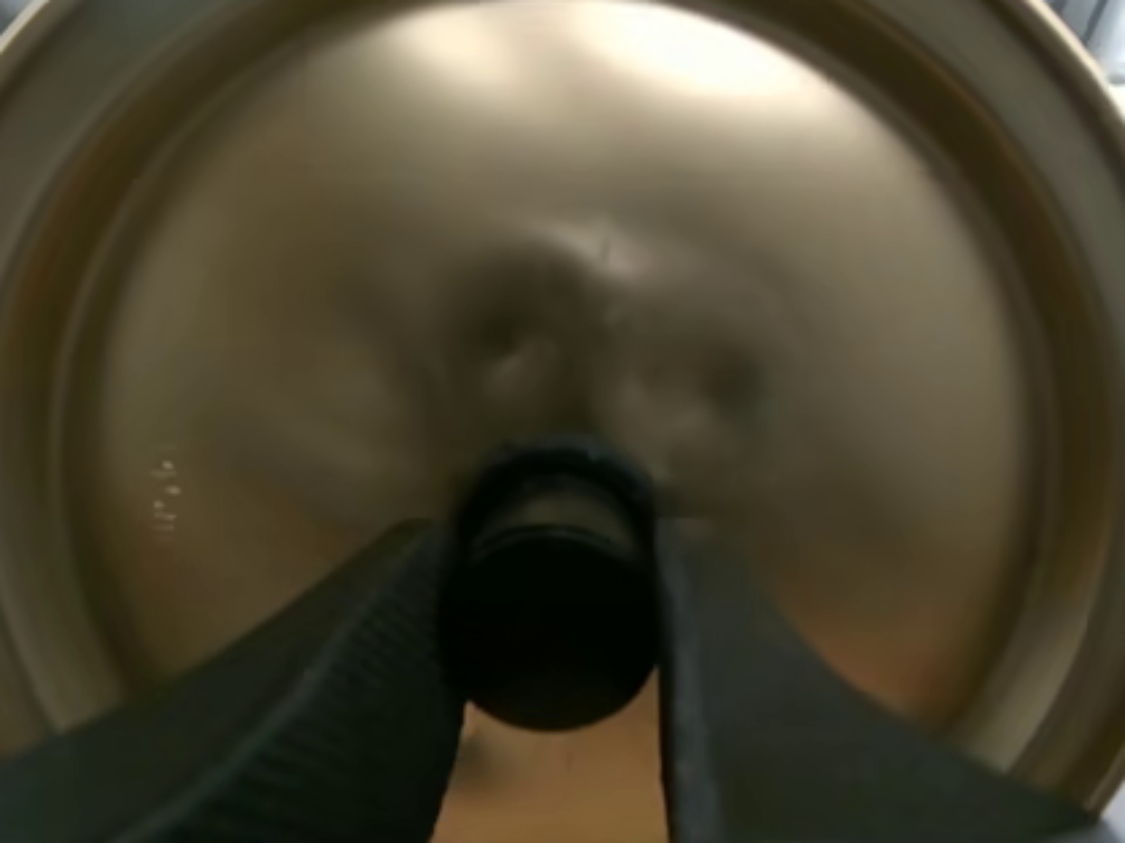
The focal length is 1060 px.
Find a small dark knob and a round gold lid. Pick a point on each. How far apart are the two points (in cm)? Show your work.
Small dark knob: pixel (554, 605), depth ≈ 11.5 cm
Round gold lid: pixel (272, 272), depth ≈ 14.3 cm
Offset across the image ≈ 5.6 cm
Depth offset = 14.3 − 11.5 = 2.8 cm
Straight-line distance = √(offset across the image² + depth offset²) = √(5.6² + 2.8²) = 6.3 cm
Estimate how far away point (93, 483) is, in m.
0.145
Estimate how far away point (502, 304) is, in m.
0.143
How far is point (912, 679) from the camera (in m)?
0.151
